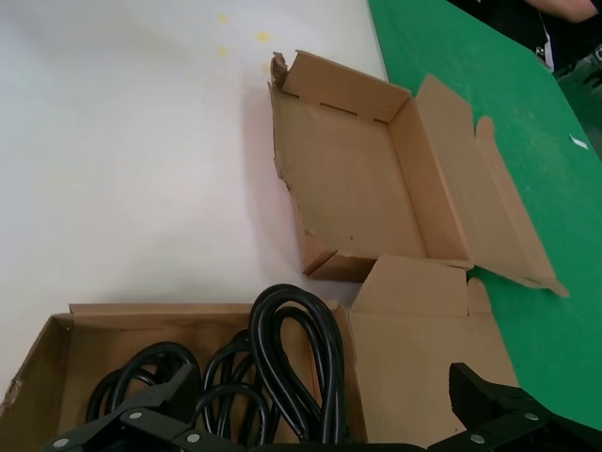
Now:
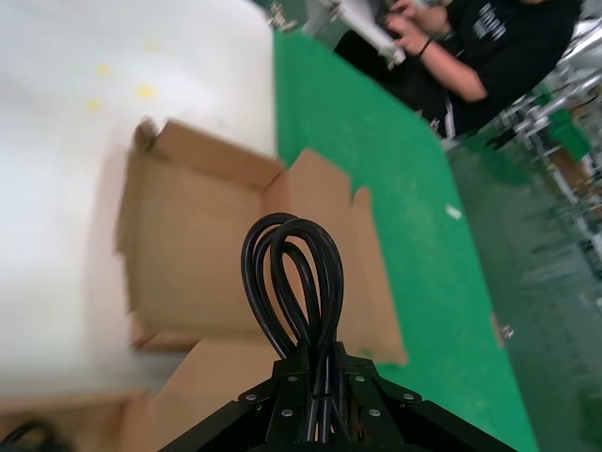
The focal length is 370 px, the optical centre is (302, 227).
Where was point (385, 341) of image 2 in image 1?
[538, 273]
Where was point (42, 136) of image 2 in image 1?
[188, 80]
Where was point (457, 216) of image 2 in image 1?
[584, 147]
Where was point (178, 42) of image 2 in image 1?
out of view
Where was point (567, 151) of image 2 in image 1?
out of view
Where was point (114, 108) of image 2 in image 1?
[240, 52]
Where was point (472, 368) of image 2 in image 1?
out of view
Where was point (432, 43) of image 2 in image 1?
out of view
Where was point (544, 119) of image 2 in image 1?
out of view
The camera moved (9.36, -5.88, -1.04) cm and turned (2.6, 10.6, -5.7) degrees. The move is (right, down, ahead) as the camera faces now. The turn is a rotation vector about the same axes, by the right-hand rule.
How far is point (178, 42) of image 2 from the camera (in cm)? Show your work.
Match in image 1: out of view, so can't triangulate
Depth by eye: about 57.9 cm
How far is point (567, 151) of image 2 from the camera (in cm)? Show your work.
Match in image 1: out of view, so can't triangulate
Depth by eye: about 539.7 cm
